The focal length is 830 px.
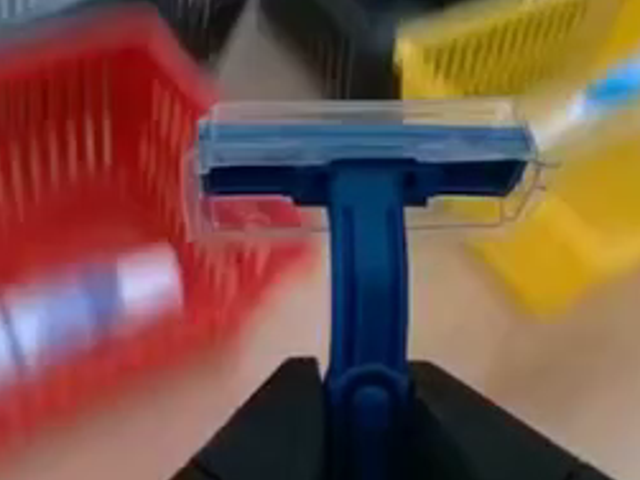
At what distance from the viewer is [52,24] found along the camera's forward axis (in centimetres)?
35.6

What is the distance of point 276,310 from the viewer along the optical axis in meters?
0.302

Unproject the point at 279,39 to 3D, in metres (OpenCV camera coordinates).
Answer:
(-0.019, -0.089, 0.369)

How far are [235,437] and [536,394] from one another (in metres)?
0.247

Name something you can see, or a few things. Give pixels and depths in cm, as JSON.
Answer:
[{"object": "red basket", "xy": [16, 335], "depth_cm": 25.2}, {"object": "dark blue razor", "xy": [363, 177], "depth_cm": 11.0}]

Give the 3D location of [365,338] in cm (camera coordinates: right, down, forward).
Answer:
(0.5, 1.1, 9.7)

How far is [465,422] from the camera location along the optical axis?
0.084 metres

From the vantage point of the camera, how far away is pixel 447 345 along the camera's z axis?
31.1 centimetres

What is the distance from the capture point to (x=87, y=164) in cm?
31.1

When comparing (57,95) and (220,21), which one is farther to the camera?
(220,21)

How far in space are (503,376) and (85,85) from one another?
0.605 feet

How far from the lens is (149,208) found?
30.2cm

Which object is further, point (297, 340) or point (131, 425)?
point (297, 340)

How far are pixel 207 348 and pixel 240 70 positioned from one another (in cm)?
14.2

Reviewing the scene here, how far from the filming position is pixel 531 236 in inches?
11.64

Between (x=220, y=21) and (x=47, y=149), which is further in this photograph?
(x=220, y=21)

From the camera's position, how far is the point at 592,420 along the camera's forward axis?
30.7cm

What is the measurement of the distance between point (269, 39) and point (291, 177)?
0.279 m
